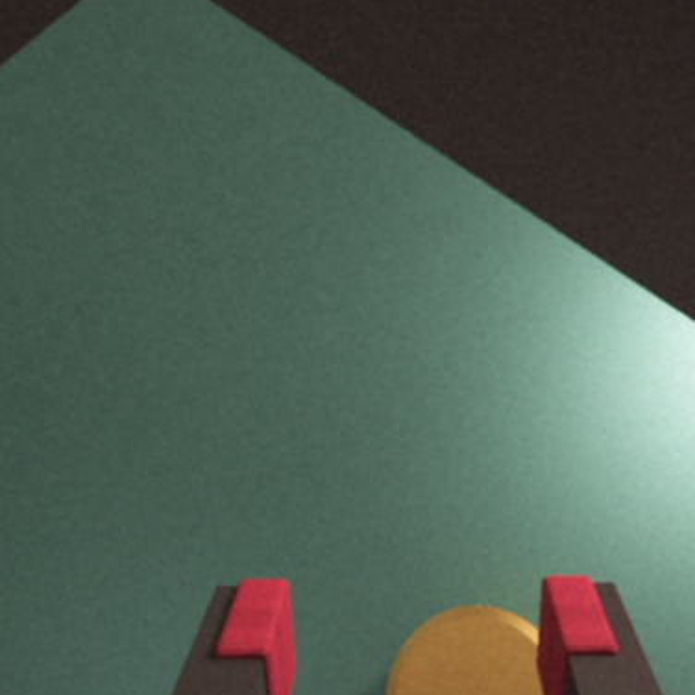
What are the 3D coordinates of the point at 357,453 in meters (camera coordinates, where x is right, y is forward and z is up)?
(0.006, 0.407, -0.062)

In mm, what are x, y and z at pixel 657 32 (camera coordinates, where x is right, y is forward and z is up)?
(679, 1526, 690)

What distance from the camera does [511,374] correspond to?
40.9 cm

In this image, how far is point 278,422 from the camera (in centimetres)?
42.4

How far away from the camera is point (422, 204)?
1.528 ft

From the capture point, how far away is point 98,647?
1.283ft

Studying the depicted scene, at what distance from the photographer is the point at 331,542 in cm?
39.0

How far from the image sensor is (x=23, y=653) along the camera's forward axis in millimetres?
398

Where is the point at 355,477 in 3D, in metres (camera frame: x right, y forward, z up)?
(0.005, 0.402, -0.075)

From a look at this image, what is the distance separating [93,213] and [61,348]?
100 millimetres

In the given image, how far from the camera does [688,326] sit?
15.78 inches

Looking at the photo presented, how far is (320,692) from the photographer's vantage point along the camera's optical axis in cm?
36.1

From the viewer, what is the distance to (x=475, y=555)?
373mm
